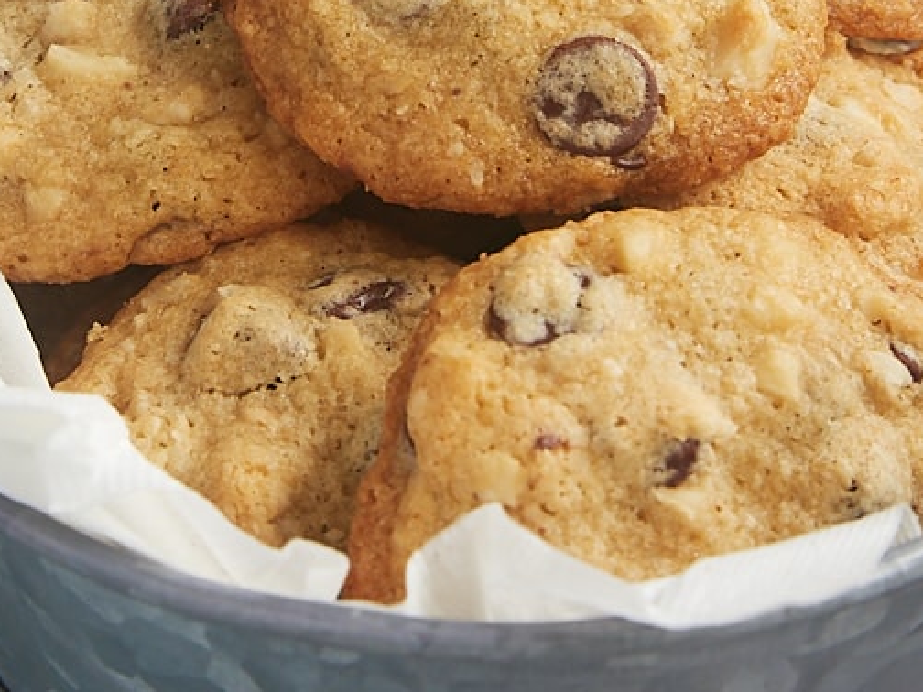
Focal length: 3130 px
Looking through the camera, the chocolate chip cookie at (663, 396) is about 37 cm away.
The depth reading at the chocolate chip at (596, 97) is 38 cm.
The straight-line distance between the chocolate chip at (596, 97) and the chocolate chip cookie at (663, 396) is 4 cm.
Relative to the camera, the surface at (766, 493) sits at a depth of 37 cm.
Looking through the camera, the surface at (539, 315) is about 37 cm away.
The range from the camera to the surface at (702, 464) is 36 cm.
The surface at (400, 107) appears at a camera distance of 38 cm.
